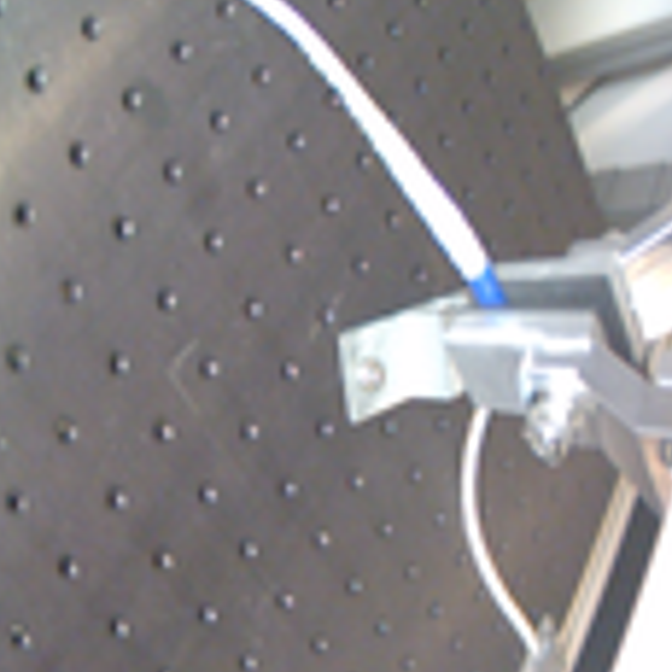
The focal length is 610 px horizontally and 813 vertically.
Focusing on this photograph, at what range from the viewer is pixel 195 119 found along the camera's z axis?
220 millimetres

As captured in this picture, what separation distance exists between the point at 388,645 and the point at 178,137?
194 mm

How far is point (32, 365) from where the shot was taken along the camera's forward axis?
0.18 m

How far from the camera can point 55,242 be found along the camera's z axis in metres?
0.19

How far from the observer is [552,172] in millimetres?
359

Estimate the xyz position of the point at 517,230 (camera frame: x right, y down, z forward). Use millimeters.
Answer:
(103, -45, 336)

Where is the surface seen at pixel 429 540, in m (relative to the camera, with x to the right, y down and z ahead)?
(0.046, 0.075, 0.292)

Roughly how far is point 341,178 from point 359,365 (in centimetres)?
6.1

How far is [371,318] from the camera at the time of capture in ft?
0.89

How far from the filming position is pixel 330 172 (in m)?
0.26

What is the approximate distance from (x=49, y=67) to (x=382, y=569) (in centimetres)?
21.0

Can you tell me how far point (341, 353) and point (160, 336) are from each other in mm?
80

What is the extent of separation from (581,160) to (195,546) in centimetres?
30.7

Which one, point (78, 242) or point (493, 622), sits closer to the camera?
point (78, 242)

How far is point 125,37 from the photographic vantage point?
203 millimetres

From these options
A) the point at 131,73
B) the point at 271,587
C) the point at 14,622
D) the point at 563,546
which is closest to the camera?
the point at 14,622

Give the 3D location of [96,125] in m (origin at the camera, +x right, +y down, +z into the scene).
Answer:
(-0.083, -0.055, 0.198)

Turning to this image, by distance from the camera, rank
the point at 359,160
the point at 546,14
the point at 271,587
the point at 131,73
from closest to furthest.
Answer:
the point at 131,73 < the point at 271,587 < the point at 359,160 < the point at 546,14

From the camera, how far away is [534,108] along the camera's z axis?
34.9 centimetres

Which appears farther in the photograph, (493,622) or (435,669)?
(493,622)

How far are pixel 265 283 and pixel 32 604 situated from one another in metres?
0.12

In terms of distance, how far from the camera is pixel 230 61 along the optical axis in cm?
22.9

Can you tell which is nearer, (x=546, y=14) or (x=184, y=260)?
(x=184, y=260)
